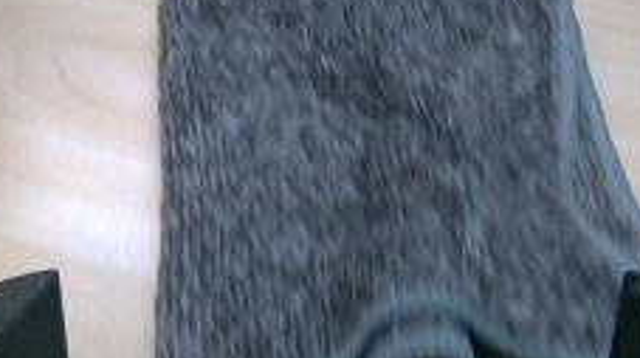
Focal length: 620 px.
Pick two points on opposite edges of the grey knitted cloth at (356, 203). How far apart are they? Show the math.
True span ≈ 12.6 cm
Opposite edges: (164, 201), (638, 208)
Apparent span = sqrt((638 - 164)^2 + (208 - 201)^2) = 474 px
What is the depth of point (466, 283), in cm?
12.6
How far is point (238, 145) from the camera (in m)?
0.168
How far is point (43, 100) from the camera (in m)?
0.193
